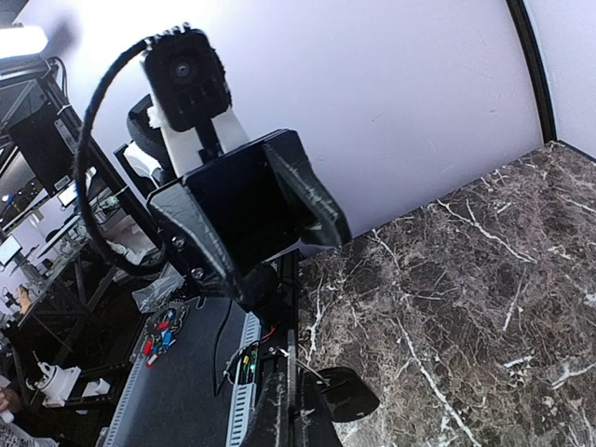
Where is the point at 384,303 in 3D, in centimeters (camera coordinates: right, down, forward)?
(16.1, 13.4, 51.5)

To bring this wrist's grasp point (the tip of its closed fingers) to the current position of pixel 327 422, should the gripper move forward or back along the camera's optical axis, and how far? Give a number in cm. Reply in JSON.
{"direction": "back", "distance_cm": 2.9}

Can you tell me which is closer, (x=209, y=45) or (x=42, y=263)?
(x=209, y=45)

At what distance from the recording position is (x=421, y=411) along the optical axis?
332 millimetres

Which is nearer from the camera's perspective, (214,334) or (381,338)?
(381,338)

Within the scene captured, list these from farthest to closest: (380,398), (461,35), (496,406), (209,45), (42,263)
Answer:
(42,263) > (461,35) > (380,398) > (496,406) > (209,45)

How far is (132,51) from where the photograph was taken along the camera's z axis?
0.128m

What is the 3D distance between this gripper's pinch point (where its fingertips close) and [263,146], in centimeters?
12.8

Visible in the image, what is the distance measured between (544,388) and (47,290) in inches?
139.51

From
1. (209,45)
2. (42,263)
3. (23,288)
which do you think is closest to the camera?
(209,45)

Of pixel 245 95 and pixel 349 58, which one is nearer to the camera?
pixel 349 58

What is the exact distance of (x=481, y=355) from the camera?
34.4cm

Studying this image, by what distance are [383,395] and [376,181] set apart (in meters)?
0.463

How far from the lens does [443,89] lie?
23.33 inches

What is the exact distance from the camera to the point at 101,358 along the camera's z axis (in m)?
2.398

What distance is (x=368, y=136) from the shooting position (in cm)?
65.0

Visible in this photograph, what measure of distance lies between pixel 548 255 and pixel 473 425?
0.286 meters

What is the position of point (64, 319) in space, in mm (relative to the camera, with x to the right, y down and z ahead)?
(-2384, 1016, 2714)

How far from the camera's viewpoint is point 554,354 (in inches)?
10.93

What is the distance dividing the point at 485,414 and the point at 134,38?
87.1cm

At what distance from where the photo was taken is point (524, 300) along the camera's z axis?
36.2 centimetres

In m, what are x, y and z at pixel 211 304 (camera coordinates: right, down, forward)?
(-0.199, 0.206, 0.791)

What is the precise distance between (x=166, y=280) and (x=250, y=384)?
53.8 cm

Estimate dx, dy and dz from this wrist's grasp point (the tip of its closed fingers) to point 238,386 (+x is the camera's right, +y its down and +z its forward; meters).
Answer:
(-0.090, 0.239, 0.423)

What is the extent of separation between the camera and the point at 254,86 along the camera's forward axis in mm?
605

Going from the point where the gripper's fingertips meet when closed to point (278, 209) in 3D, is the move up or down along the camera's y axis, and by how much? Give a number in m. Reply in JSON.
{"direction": "up", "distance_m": 0.061}

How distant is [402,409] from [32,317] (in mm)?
3295
